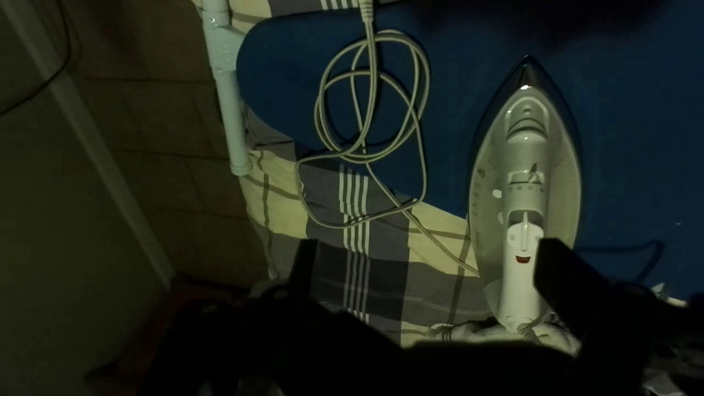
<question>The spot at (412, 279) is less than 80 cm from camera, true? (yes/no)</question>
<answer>yes</answer>
